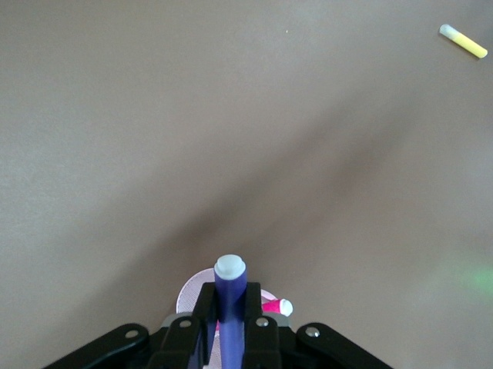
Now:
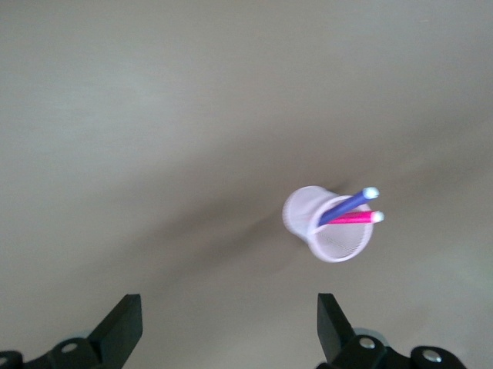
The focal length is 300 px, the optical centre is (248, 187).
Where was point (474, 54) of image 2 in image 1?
[352, 63]
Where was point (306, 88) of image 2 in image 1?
[155, 153]
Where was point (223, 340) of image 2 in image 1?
out of view
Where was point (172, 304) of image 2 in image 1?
out of view
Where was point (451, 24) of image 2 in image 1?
[316, 36]
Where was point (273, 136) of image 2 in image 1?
[127, 230]
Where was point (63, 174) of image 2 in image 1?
out of view
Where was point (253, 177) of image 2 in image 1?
[113, 294]
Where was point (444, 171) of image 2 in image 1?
[365, 198]
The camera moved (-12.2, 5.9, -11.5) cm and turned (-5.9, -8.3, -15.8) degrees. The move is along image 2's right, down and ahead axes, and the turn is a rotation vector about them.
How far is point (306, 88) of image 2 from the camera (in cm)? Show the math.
In image 1: (155, 153)
Lens distortion: small
With the camera's turn undone = (155, 153) rotated by (5.9, 8.3, 15.8) degrees = (216, 105)
Shift in x = 216 − 306 = -90 px
Pixels from centre = 216 − 248 = -32 px
Depth = (focal length × move right − pixels from centre × move ahead) ÷ shift = (300 × (-12.2) − (-32) × (-11.5)) ÷ (-90) = (-3660 − 368) ÷ (-90) = -4028 ÷ (-90) = 44.8 cm
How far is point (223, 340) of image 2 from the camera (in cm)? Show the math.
In image 1: out of view, so can't triangulate
Depth by eye ≈ 48.8 cm
